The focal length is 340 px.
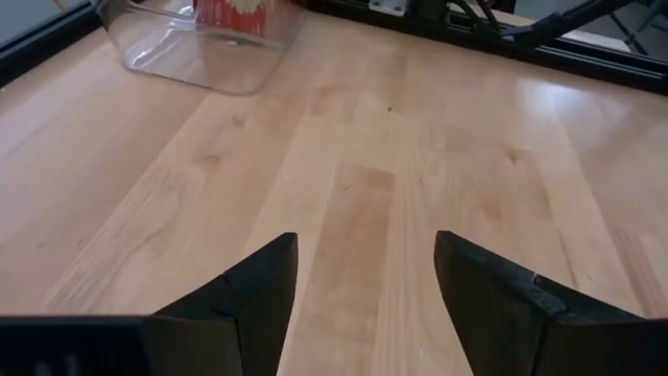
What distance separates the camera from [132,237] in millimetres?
217

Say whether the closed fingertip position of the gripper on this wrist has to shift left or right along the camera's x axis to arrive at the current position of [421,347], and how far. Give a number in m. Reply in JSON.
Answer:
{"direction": "right", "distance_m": 0.040}

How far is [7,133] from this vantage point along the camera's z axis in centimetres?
25.7

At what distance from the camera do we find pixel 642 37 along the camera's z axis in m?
2.688

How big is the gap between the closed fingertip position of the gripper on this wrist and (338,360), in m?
0.109

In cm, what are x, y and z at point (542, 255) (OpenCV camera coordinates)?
(15.6, 4.9, 25.5)

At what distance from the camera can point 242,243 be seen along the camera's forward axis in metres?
0.226

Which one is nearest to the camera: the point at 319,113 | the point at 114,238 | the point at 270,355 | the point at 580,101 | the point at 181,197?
the point at 270,355

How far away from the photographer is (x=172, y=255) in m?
0.213

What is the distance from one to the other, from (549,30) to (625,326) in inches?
20.30

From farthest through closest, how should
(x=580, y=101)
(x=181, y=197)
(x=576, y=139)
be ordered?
(x=580, y=101) > (x=576, y=139) > (x=181, y=197)

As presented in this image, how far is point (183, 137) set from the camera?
28.2 cm

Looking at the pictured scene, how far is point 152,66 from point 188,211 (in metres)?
0.188

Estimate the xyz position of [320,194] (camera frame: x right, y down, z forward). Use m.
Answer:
(-0.012, 0.003, 0.264)

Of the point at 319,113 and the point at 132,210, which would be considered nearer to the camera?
the point at 132,210

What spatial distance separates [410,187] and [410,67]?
19.9 centimetres

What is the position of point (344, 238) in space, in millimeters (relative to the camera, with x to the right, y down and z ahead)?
(6, 34, 240)

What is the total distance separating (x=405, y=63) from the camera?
0.416 m

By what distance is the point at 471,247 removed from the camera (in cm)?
9.2

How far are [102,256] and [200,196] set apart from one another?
0.070 metres

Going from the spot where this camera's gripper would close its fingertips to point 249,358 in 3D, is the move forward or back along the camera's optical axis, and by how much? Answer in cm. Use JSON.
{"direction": "back", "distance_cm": 4.4}

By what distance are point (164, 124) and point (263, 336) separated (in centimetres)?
26.7

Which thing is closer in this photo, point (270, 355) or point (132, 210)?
point (270, 355)

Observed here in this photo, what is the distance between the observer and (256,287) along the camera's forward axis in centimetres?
6.8

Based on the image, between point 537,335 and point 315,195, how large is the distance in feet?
0.687

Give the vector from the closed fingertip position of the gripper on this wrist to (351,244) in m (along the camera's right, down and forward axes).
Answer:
(0.000, 0.019, 0.128)

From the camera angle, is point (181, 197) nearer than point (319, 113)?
Yes
